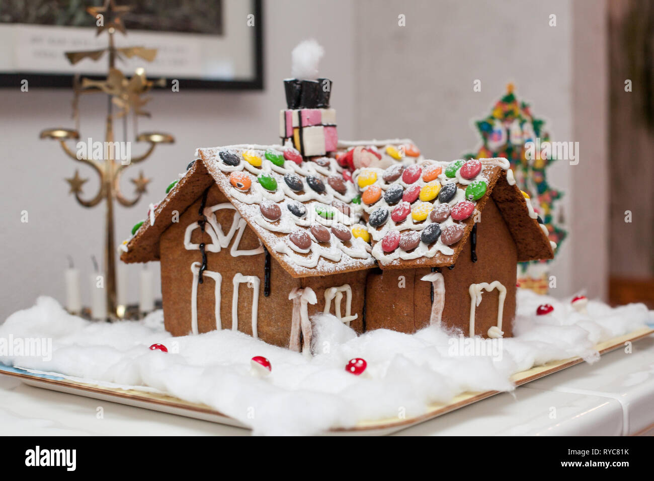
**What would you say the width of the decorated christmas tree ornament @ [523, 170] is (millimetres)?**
~90 millimetres

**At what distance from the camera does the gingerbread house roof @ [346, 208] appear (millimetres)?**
~834 millimetres

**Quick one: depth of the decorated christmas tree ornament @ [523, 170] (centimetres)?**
~111.8 centimetres

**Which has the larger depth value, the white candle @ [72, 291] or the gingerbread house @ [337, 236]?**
The white candle

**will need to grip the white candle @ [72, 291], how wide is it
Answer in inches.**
~0.5 inches

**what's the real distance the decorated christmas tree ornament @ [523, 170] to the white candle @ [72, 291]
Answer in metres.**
~0.465 metres

